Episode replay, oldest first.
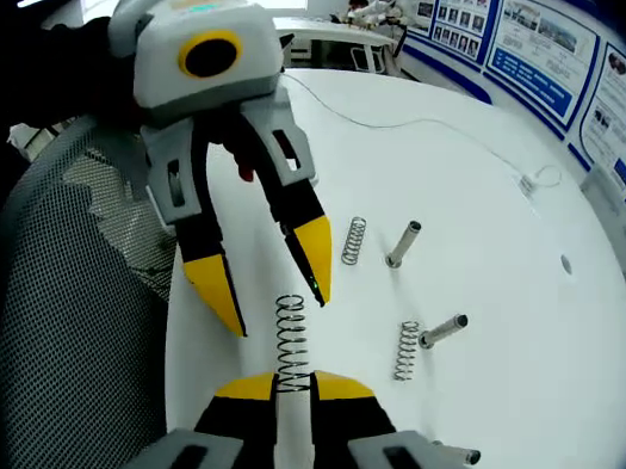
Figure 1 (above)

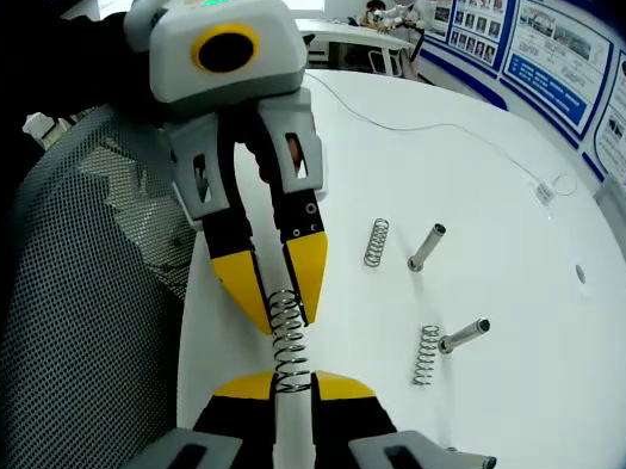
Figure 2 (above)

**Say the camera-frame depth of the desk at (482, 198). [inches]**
12.3 in

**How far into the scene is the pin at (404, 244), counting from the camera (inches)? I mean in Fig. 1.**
8.4 in

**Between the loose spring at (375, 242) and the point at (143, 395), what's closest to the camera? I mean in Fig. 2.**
the point at (143, 395)

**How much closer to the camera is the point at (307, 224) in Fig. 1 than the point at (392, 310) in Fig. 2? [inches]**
2.9 in

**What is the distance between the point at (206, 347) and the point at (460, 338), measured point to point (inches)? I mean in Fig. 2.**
8.0 in

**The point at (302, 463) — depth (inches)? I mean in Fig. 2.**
4.9 in

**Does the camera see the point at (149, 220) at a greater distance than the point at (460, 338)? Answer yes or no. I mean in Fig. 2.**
yes

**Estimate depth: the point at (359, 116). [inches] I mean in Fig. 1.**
17.0 in

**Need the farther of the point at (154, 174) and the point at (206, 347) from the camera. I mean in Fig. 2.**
the point at (154, 174)

